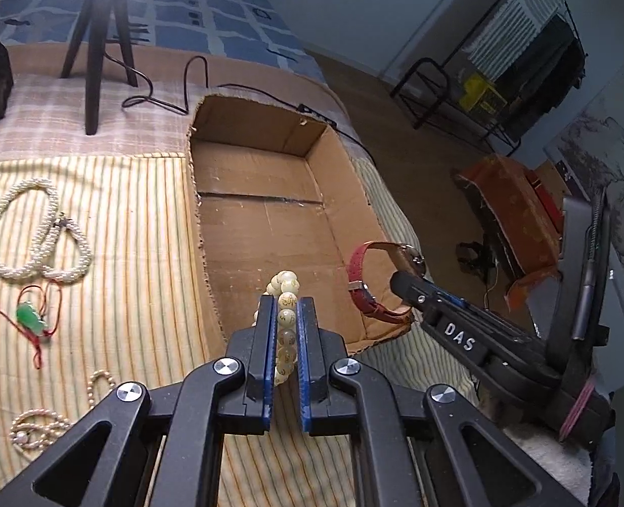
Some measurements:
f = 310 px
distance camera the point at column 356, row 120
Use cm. I'd estimate 133.2 cm.
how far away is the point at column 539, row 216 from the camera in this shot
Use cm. 126.2 cm, roughly.
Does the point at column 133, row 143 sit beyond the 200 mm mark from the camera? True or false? true
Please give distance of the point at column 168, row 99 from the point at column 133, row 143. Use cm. Roughly 9.9 cm in a straight line.
